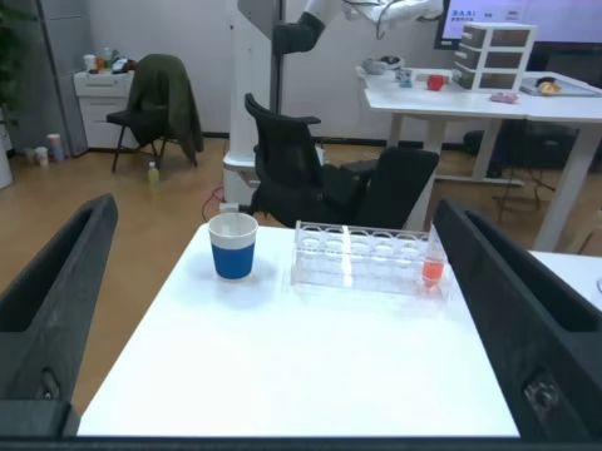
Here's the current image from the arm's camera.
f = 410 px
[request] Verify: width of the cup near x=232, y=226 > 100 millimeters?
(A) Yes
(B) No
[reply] (B)
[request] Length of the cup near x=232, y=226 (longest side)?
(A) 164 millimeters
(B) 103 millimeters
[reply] (B)
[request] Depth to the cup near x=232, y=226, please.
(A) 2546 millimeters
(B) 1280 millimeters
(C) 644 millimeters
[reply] (C)
